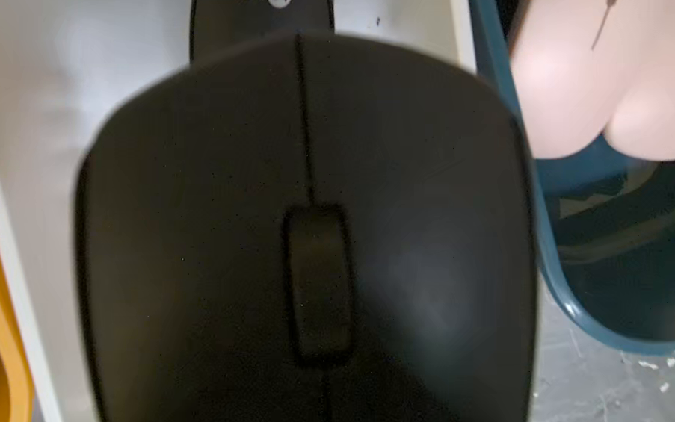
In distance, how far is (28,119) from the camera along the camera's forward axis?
0.176 metres

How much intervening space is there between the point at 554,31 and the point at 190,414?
7.31 inches

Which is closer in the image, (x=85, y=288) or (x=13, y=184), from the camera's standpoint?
(x=85, y=288)

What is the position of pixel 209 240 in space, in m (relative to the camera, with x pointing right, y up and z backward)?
(-0.015, -0.003, -0.059)

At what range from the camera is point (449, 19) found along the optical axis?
163 millimetres

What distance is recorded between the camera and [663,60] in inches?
8.44

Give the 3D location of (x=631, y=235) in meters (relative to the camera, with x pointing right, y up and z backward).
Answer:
(0.142, -0.010, -0.254)

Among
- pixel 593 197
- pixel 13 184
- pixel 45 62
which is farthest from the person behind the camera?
pixel 593 197

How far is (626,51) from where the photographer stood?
20.6 cm

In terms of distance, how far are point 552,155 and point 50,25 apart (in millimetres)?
217

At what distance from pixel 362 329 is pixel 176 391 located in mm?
24

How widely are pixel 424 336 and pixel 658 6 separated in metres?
0.201

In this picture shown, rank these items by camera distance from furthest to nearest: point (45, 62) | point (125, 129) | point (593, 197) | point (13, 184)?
point (593, 197) > point (45, 62) > point (13, 184) > point (125, 129)

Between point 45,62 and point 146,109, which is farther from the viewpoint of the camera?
point 45,62

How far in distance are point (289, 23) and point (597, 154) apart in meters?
0.159

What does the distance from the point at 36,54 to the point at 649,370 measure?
32.4 cm

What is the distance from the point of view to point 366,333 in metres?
0.062

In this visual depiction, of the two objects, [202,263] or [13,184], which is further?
[13,184]

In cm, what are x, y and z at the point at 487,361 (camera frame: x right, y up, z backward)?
(1.9, -1.8, -6.7)

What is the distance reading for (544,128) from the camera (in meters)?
0.216

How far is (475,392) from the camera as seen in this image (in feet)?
0.221

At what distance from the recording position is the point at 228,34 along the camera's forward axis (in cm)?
18.5

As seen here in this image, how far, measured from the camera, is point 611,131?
22.4cm
